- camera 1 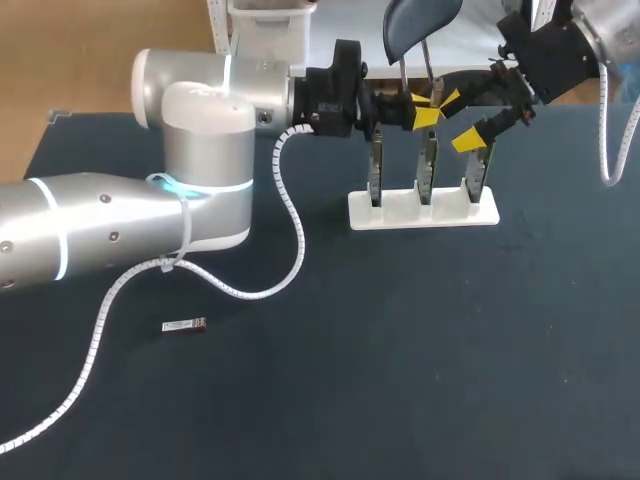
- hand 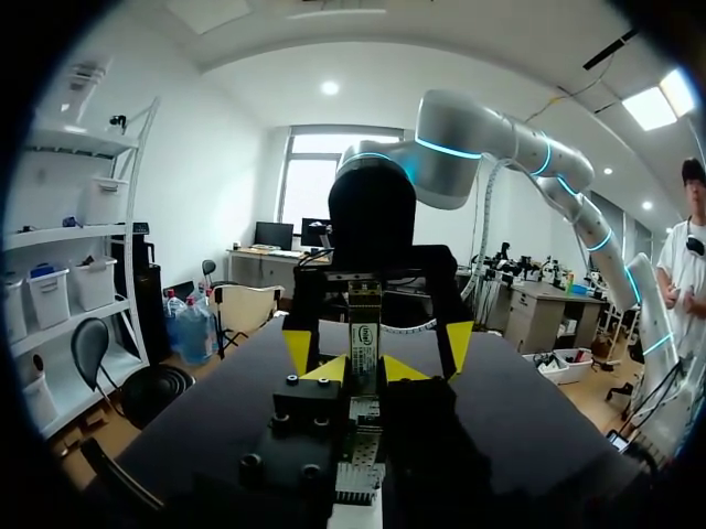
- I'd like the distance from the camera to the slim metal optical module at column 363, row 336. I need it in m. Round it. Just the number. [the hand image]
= 0.11
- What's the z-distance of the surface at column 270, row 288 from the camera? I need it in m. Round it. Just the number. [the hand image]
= 1.35
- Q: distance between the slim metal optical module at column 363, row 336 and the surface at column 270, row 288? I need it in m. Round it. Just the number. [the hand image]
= 1.37
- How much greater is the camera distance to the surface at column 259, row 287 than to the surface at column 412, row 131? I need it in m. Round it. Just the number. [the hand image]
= 0.42
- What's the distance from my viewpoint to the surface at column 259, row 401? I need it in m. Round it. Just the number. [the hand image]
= 0.28
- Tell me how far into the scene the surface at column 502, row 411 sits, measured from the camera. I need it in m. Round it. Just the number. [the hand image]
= 0.28
